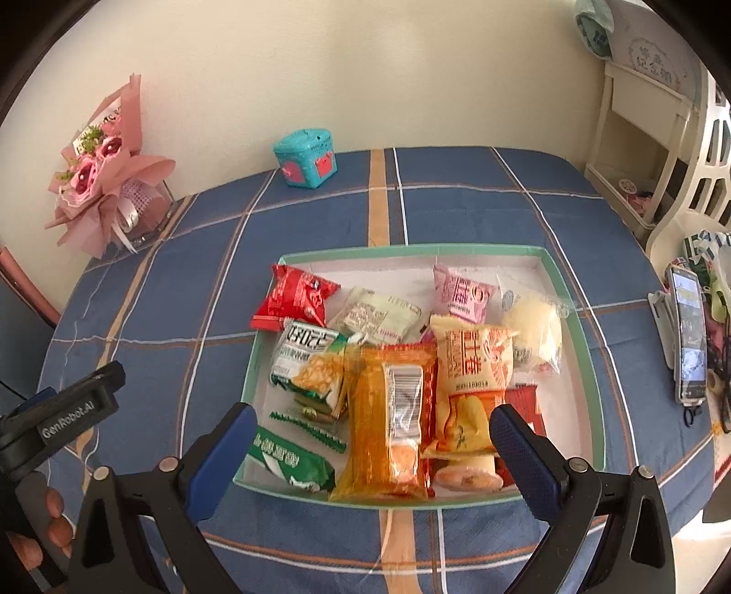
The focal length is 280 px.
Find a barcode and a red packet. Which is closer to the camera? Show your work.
Barcode: pixel (405, 380), depth ≈ 16.1 cm
Red packet: pixel (298, 295), depth ≈ 23.4 cm
Comparison: 16.1 < 23.4
Closer: barcode
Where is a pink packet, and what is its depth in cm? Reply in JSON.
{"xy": [463, 298], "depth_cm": 22.0}
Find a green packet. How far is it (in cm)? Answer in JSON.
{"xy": [295, 464], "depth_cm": 16.5}
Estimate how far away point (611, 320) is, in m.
0.228
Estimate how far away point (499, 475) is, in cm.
16.2
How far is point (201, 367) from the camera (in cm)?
26.3
